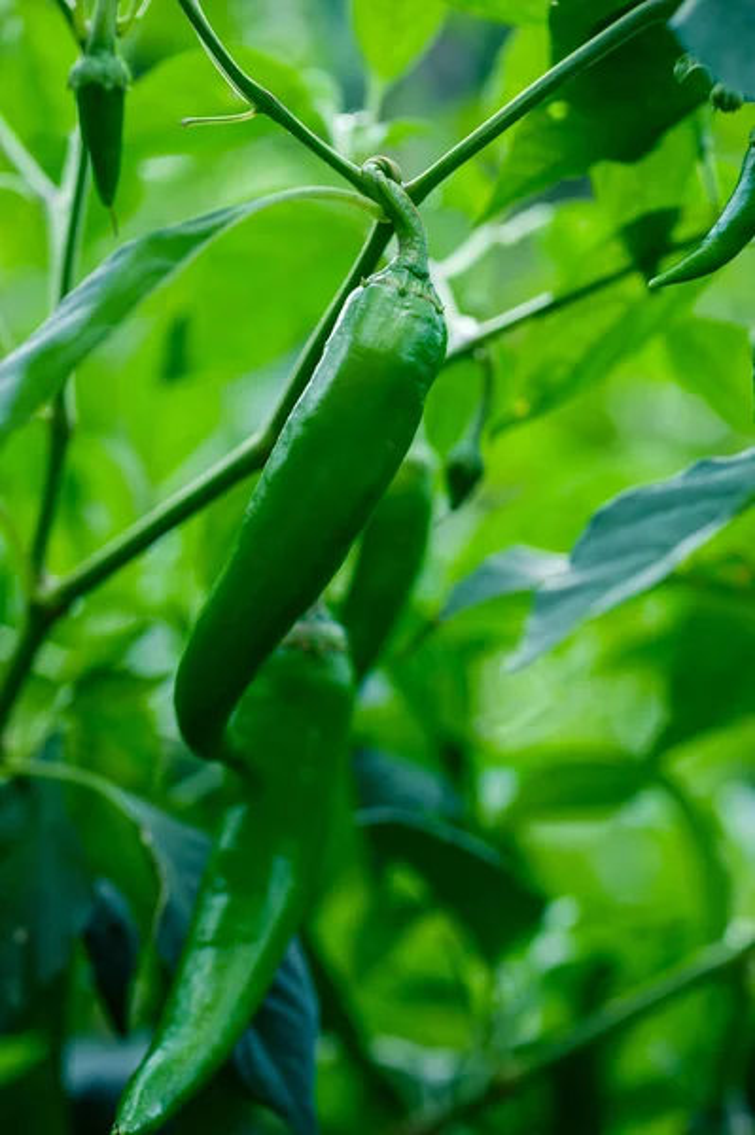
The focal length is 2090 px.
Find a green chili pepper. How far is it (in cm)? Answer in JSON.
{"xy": [318, 473], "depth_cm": 40.9}
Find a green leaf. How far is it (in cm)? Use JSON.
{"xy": [460, 874], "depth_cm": 60.0}
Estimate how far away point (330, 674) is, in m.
0.493
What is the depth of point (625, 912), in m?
0.726
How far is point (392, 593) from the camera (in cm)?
53.6
